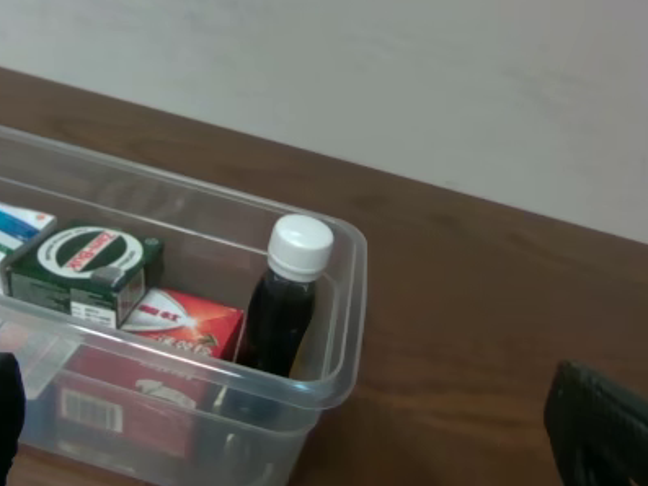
The distance separating the green box at (87, 274) from the fingertips is 8.2 inches.
Projected onto the approach axis, the distance from the fingertips to the dark bottle comes to 5.6 inches.
The lateral and vertical move bringing the gripper in line with the red box at (142, 415) is 2.4 inches to the left and 4.0 inches down.
The lateral move that lines the hand up with the dark bottle is 0.1 inches to the left.
From the viewpoint of this photo, the red box at (142, 415) is 8.8 inches away.
